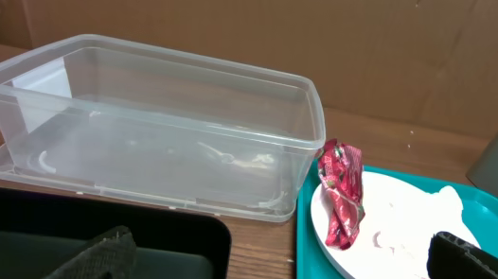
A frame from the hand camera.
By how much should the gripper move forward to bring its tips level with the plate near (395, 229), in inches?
Approximately 7.8 inches.
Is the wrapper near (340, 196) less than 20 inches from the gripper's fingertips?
Yes.
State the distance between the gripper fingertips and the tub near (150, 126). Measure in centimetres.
Approximately 20.8 centimetres.
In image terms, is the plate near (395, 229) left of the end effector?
No.
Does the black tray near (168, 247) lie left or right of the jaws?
Left.
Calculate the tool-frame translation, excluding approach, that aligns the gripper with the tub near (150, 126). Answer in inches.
4.5 inches left, 1.5 inches down.
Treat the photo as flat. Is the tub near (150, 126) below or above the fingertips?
Above.
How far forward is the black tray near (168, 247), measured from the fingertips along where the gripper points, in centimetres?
Approximately 12.6 centimetres.
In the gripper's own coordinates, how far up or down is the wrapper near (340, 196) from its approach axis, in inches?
5.4 inches down.
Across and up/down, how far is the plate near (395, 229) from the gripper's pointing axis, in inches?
5.1 inches right, 7.1 inches down.
